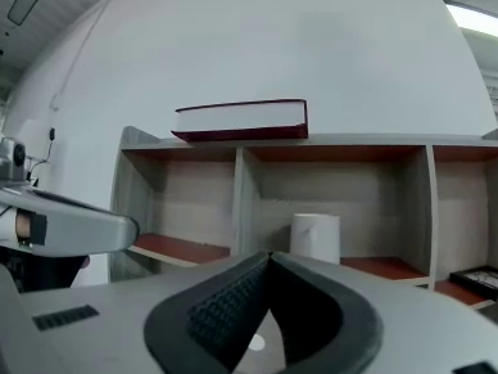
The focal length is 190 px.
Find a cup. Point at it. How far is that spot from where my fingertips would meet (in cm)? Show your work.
Where the fingertips would meet: at (263, 251), depth ~ 10.7 cm
Cup: at (315, 238), depth ~ 27.7 cm
Ahead = object depth - fingertip depth = 27.7 - 10.7 = 17.0 cm
Right of the fingertips ~ 6.6 cm
Down from the fingertips ~ 6.5 cm
Straight-line distance = sqrt(ahead**2 + right**2 + down**2) = sqrt(17.0**2 + 6.6**2 + 6.5**2) = 19.4 cm
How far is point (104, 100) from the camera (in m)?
0.646
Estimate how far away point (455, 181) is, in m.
0.344
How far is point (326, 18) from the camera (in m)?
0.510
